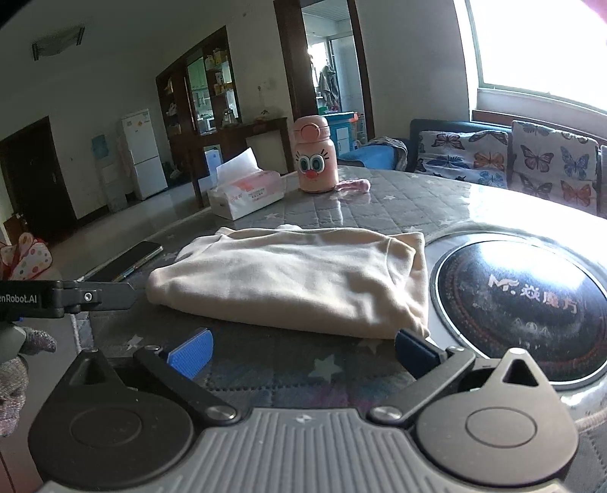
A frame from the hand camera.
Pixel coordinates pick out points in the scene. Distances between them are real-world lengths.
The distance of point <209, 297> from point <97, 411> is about 8.4 inches.
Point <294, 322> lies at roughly 9.1 inches from the camera.
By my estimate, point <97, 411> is 1.8 inches from the camera.
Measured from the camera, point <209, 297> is 10.1 inches away.
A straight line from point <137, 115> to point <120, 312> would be 181.6 inches long.
